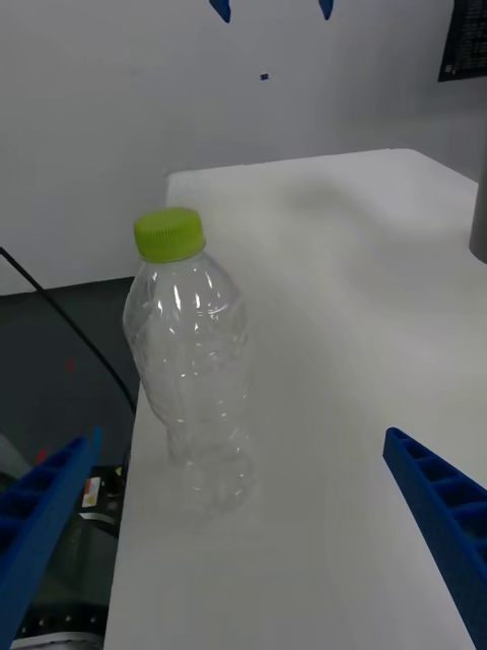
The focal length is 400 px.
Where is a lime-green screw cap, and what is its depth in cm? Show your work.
Position in the image: (171, 234)
Endpoints: (136, 240), (202, 229)
Span in pixels = sqrt((202 - 136)**2 + (240 - 229)**2) = 67 px
Physical span ~ 3.0 cm
Distance = focal length * physical span / span in pixels = 400 * 3.0 / 67 = 17.9 cm
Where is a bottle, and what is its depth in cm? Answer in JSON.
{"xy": [187, 332], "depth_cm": 18.8}
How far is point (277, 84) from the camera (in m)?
1.594
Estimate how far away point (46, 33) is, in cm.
136.7
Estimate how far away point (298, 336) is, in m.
0.430
